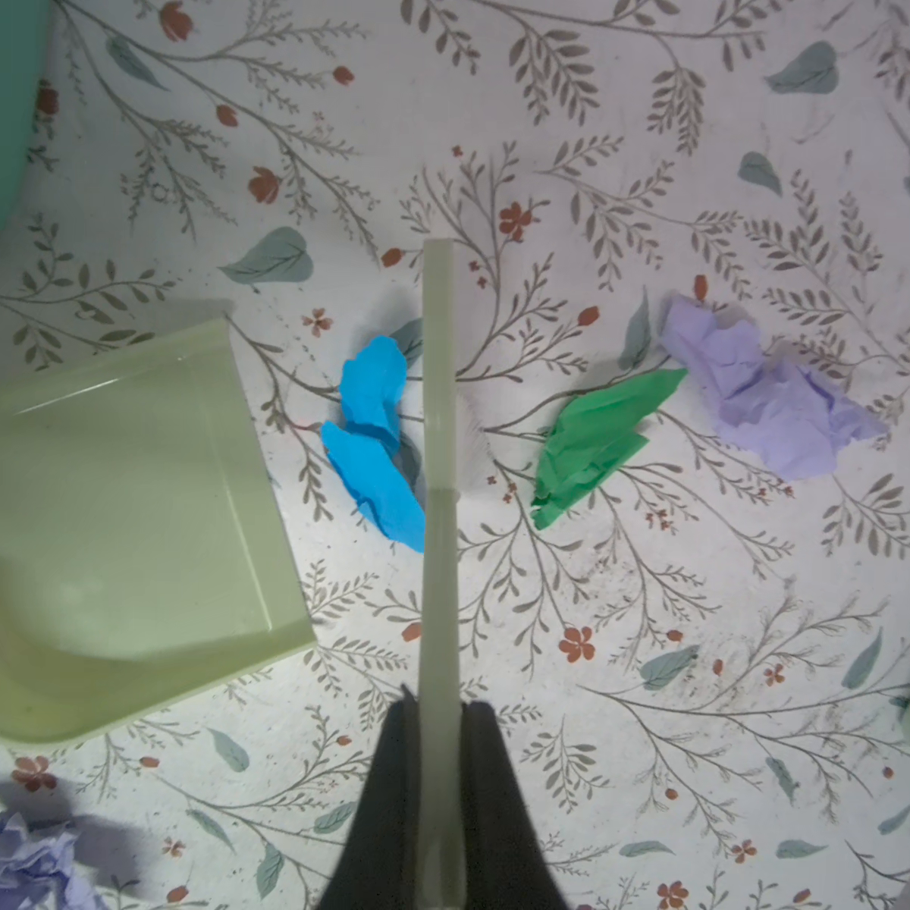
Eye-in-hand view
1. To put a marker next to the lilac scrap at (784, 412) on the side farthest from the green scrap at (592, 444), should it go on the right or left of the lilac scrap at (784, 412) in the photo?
Right.
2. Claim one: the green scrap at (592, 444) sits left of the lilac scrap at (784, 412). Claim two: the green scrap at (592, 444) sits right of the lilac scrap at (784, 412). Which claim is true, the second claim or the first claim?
The first claim.
